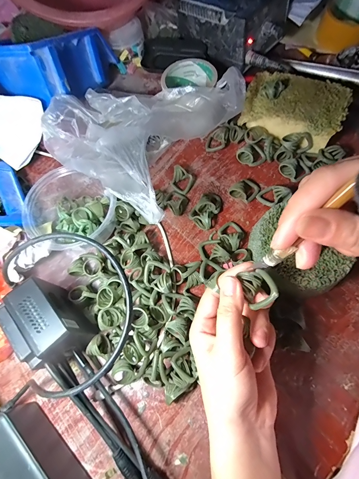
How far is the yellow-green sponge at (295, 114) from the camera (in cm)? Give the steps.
Opposite edges: (247, 88), (341, 126)
Physical size ≈ 14.7 cm
Size in pixels = √((341 − 247)² + (126 − 88)²) = 101 px
Focal length ≈ 250 px
Distance from the camera = focal length × physical size ÷ size in pixels = 250 × 14.7 ÷ 101 = 36.4 cm
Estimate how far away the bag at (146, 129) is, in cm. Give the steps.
Opposite edges: (233, 66), (130, 204)
Physical size ≈ 22.3 cm
Size in pixels = √((233 − 130)² + (204 − 66)²) = 172 px
Distance from the camera = focal length × physical size ÷ size in pixels = 250 × 22.3 ÷ 172 = 32.4 cm
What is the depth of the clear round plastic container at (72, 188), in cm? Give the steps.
Opposite edges: (22, 206), (115, 206)
Physical size ≈ 12.1 cm
Size in pixels = 115 − 22 = 93 px
Distance from the camera = focal length × physical size ÷ size in pixels = 250 × 12.1 ÷ 93 = 32.5 cm
